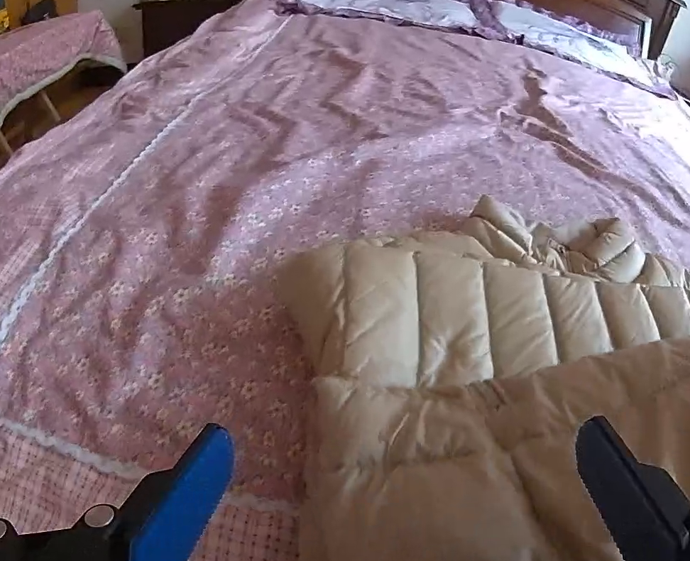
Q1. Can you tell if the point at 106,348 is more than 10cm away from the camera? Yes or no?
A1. yes

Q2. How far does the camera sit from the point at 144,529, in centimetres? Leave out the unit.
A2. 6.4

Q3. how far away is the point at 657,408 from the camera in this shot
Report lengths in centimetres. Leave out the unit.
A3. 12.4

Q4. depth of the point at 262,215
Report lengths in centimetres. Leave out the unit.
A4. 39.0

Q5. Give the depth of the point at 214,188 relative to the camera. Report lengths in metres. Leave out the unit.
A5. 0.428

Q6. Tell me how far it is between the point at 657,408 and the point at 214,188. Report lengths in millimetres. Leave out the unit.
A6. 419

